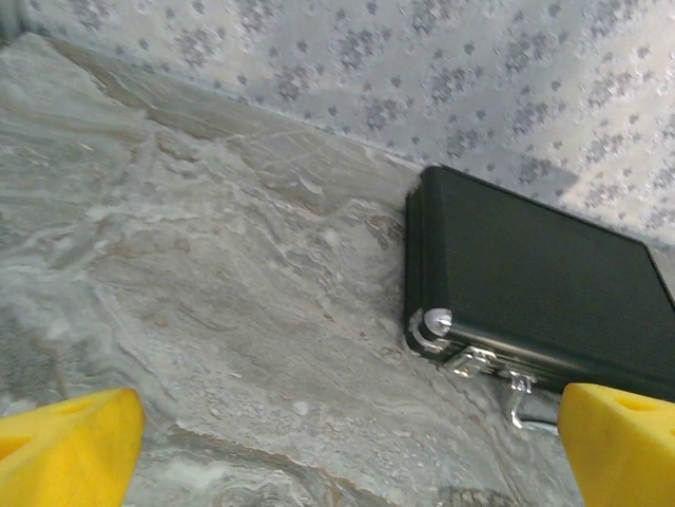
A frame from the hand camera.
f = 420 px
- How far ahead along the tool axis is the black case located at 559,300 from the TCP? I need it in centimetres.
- approx. 25.4 centimetres
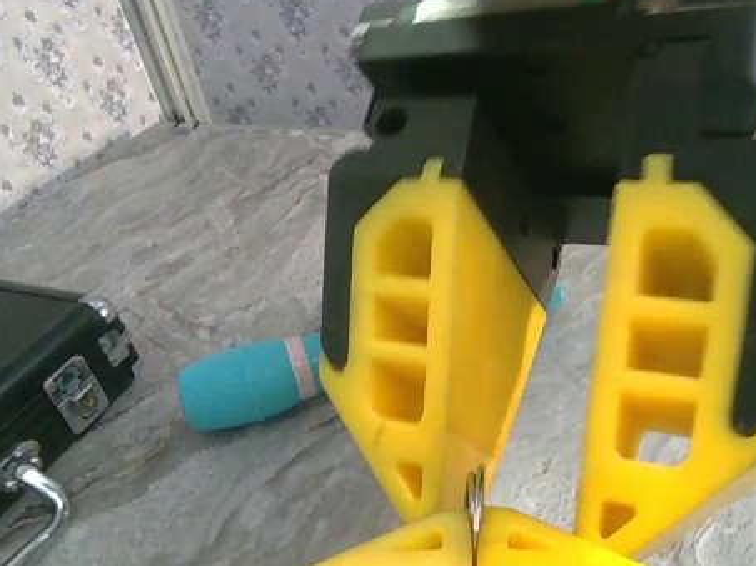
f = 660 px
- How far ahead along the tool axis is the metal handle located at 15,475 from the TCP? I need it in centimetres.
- approx. 18.7 centimetres
